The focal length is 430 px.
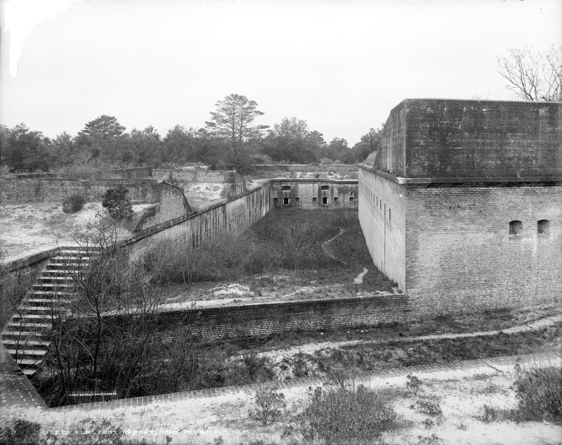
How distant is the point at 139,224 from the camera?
13172 millimetres

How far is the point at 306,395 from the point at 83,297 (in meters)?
4.19

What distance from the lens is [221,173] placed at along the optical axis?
24.6 m

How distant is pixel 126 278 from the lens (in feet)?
27.9

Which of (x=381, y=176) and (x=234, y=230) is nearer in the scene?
(x=381, y=176)

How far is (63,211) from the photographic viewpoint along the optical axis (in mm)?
14039

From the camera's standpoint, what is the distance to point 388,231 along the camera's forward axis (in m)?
13.5

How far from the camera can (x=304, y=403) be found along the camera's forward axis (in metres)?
6.30

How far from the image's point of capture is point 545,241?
437 inches

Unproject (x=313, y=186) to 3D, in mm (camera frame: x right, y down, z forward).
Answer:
(2721, -2984, 35656)

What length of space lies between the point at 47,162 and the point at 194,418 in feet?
81.2

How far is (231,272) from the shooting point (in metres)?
13.0

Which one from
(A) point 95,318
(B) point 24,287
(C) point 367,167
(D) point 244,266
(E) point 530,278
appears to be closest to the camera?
(A) point 95,318

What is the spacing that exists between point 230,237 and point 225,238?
562mm

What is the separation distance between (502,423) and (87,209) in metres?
13.0

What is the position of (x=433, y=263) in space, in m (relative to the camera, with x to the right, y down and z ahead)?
(3.80, 1.02, 10.69)

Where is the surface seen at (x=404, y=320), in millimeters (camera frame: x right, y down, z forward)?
(3073, 2437, 10609)

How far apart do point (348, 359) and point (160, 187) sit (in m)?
9.14

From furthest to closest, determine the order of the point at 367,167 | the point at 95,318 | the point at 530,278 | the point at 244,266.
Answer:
the point at 367,167
the point at 244,266
the point at 530,278
the point at 95,318

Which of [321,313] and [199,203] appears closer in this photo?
[321,313]

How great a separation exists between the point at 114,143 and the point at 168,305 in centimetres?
3556

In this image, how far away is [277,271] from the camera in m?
13.9

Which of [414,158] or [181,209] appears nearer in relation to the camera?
[414,158]
